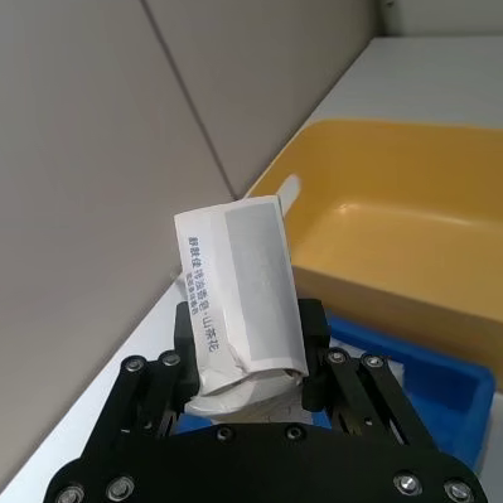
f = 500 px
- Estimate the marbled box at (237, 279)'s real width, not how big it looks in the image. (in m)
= 0.03
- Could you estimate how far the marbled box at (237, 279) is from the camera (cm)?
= 16
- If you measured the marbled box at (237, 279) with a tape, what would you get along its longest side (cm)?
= 6
